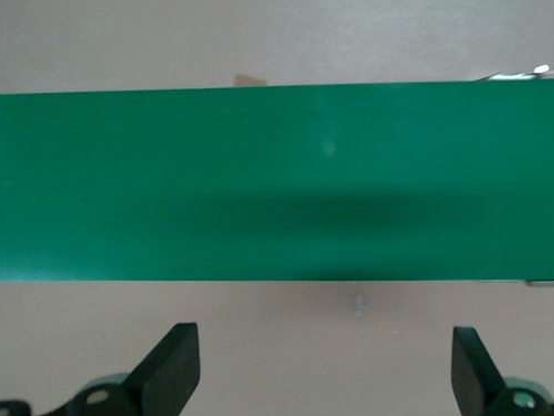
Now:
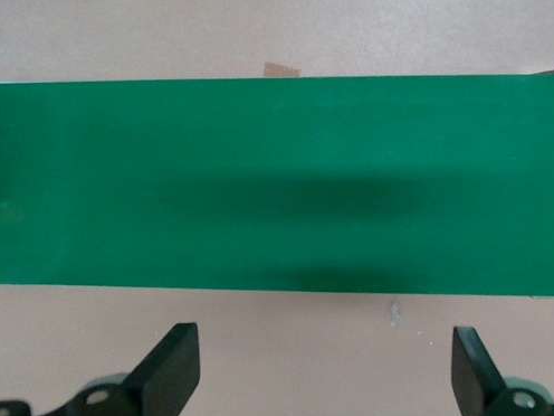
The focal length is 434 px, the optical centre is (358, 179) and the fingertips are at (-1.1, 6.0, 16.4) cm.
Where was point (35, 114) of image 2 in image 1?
[23, 123]
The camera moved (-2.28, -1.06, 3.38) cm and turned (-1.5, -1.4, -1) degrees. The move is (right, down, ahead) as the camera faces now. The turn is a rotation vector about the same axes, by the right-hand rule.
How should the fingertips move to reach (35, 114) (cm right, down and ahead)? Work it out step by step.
In image 1: (23, 123)
Lens distortion: small
Corrected for the turn = (23, 123) rotated by (1.5, 1.4, 1) degrees = (39, 107)
Parallax in y = 107 − 114 = -7 px, too small to triangulate
Estimated depth ≈ 29.4 cm
Right of the camera ≈ -22.2 cm
Down from the camera ≈ -4.5 cm
Offset = (right, down, depth) − fingertips = (-22.2, -4.5, 29.4) − (-1.1, 6.0, 16.4) = (-21.1, -10.5, 13.0) cm
Between the fingers? no
